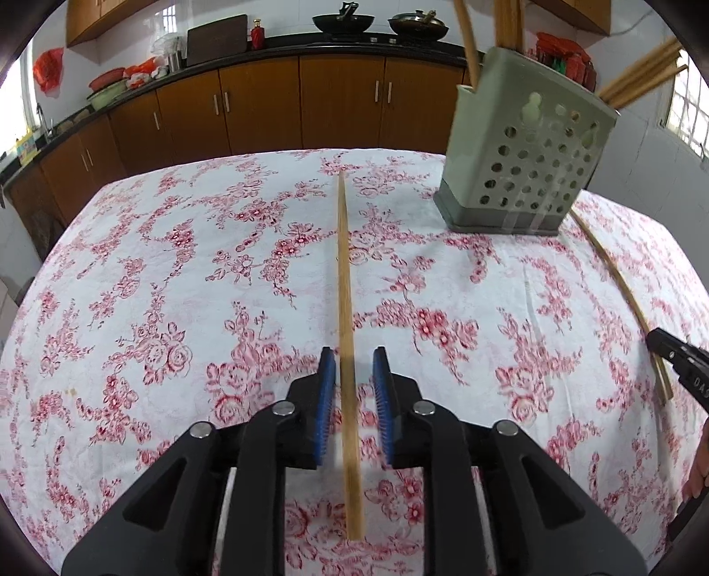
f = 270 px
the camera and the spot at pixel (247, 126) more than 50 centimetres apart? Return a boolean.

True

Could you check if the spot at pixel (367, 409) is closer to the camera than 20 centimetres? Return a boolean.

True

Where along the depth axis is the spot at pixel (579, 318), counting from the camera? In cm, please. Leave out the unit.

14.9

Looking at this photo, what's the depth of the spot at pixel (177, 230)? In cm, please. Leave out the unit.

19.2

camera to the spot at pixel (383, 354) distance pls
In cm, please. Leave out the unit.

11.7

